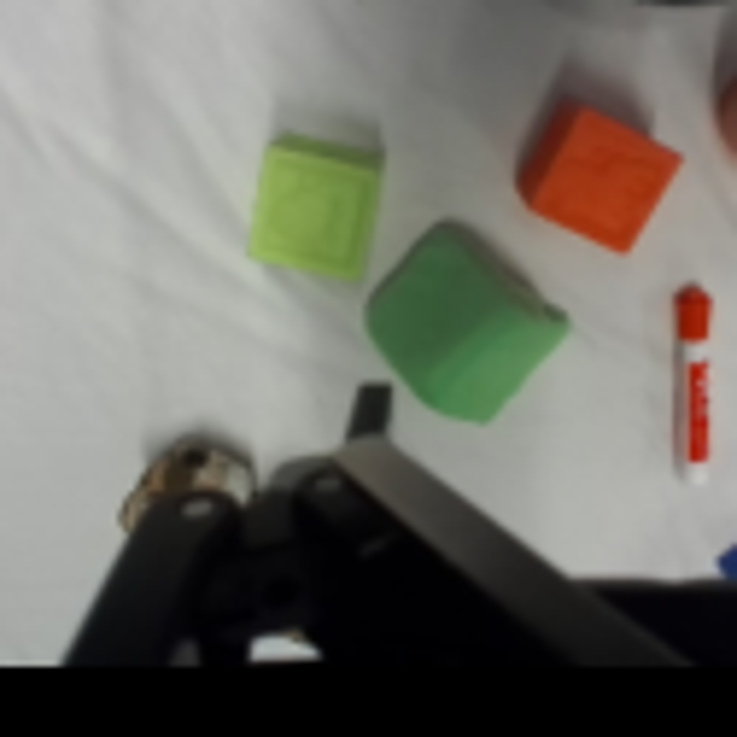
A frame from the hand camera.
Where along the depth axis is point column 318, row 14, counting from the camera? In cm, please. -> 34.5 centimeters
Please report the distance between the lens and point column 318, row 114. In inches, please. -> 14.4 inches
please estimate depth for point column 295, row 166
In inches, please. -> 13.0 inches
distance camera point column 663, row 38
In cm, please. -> 33.6 centimeters
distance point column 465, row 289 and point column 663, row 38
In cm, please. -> 16.5 centimeters
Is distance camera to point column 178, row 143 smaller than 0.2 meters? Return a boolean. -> false
